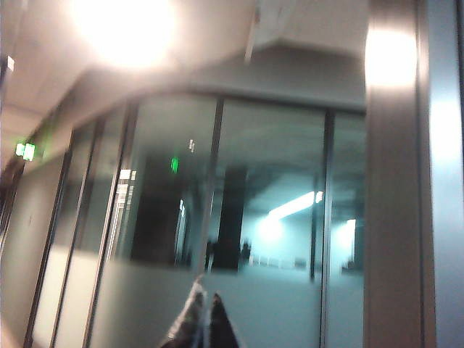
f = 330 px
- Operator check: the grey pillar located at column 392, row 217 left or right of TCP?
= right
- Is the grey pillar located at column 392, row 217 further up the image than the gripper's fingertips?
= yes
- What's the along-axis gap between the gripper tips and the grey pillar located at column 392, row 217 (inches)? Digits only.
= 5.8
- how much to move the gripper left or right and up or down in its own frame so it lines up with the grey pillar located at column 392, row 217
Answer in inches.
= right: 5.1, down: 3.0
